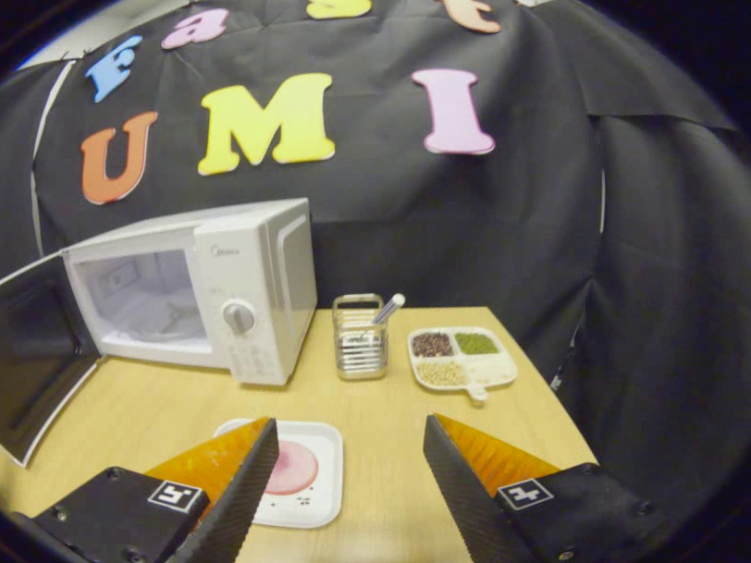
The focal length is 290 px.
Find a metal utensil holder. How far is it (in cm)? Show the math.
Pixel: (362, 336)
Edges: (334, 336), (387, 336)
Apparent span = 387 − 334 = 53 px
True span ≈ 7.8 cm
Depth = focal length × true span / apparent span = 290 × 7.8 / 53 = 42.7 cm
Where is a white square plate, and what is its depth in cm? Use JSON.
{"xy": [323, 495], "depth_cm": 24.0}
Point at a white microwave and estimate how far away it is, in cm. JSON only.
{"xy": [227, 291], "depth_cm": 33.2}
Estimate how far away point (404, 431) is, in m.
0.323
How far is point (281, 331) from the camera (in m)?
0.390
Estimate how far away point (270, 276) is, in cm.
34.4
